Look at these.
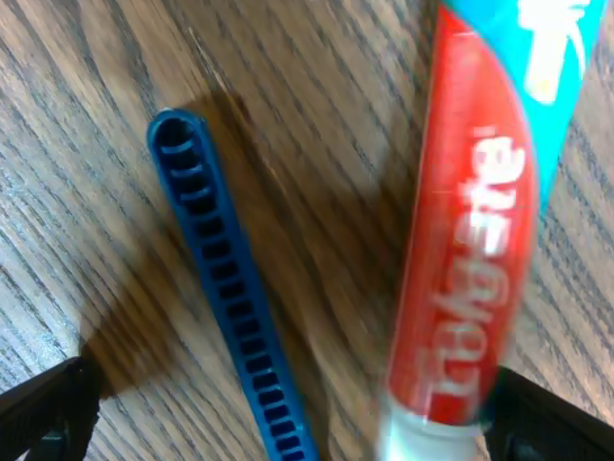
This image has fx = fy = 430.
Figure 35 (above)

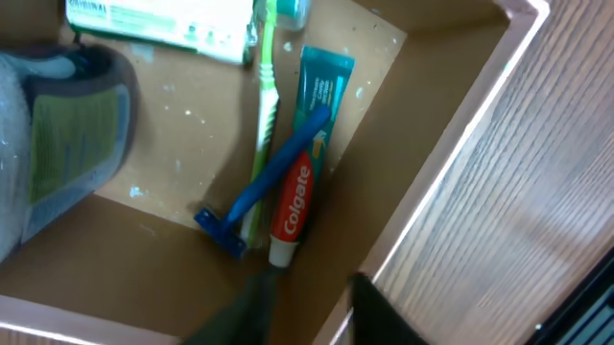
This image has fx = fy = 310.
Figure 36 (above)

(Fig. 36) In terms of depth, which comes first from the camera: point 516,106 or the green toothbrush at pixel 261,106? green toothbrush at pixel 261,106
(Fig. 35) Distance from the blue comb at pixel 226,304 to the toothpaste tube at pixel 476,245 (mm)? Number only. 48
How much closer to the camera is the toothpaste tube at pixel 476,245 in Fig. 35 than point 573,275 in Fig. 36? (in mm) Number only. 209
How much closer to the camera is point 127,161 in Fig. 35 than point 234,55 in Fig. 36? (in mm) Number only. 79
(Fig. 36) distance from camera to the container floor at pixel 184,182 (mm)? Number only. 210
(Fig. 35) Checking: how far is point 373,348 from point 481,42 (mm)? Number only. 67
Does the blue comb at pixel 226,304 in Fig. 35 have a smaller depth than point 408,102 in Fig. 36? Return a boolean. true
